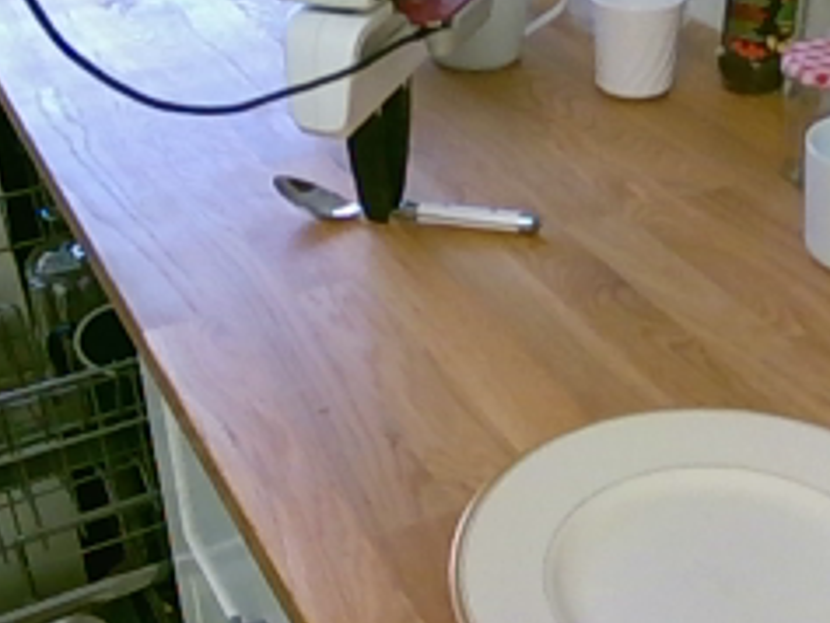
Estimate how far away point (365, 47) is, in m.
0.85
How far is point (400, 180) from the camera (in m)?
0.97
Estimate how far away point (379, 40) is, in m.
0.87
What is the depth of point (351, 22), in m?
0.81
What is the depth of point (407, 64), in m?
0.91
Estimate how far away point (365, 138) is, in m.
0.91
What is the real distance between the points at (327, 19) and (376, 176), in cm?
14.0
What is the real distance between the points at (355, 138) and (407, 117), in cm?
5.7
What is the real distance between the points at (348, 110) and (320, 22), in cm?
5.5
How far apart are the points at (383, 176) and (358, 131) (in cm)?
3.8
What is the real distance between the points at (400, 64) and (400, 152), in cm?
7.7
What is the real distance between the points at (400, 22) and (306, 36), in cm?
10.1
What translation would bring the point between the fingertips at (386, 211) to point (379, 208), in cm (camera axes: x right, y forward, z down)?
-0.2, -2.8, 0.0
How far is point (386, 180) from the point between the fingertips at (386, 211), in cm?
4.4
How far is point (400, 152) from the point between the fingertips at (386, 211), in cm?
4.4
